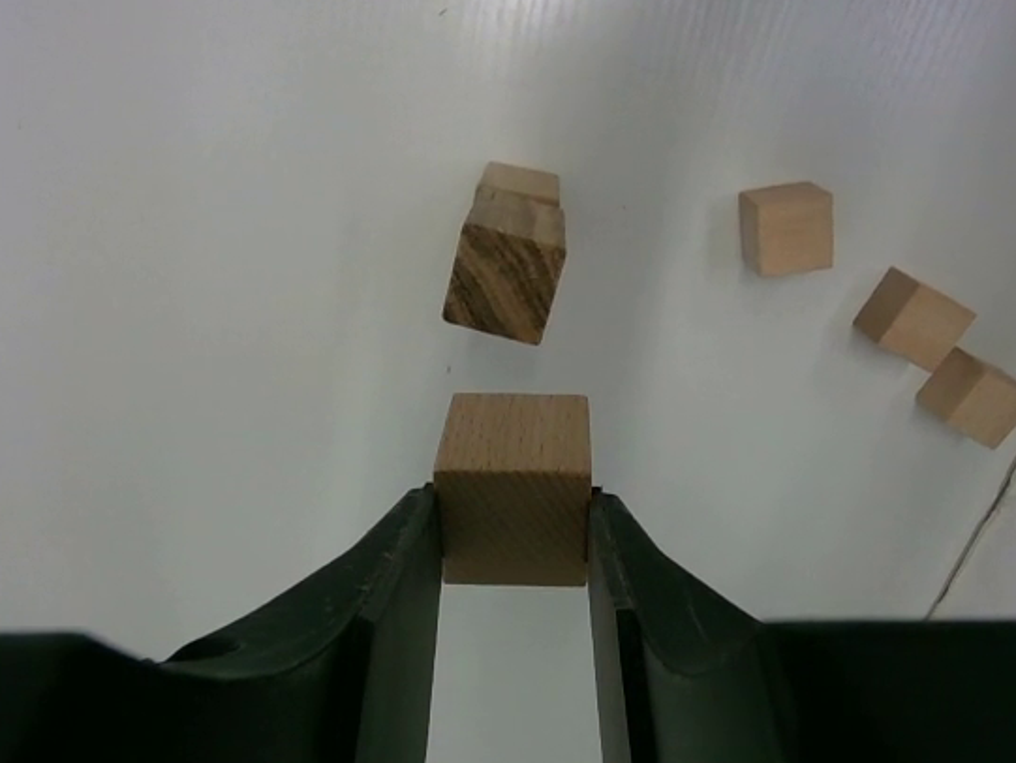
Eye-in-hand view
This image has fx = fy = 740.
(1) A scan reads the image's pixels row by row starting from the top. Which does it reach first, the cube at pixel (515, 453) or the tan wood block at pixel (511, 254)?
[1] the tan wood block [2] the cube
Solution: 1
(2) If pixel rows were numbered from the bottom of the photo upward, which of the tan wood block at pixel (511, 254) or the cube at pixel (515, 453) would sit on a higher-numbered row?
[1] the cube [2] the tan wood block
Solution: 2
